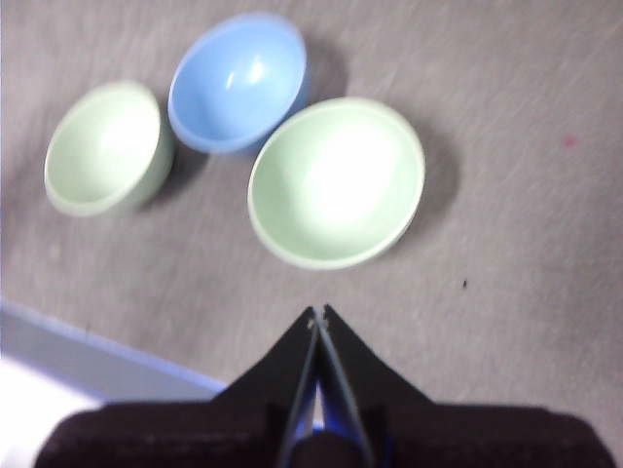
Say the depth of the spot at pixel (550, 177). 32.8 cm
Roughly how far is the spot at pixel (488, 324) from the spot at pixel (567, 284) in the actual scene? 5.9 cm
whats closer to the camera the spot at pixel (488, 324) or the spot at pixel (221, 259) The spot at pixel (488, 324)
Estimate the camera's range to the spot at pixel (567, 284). 30.4 cm
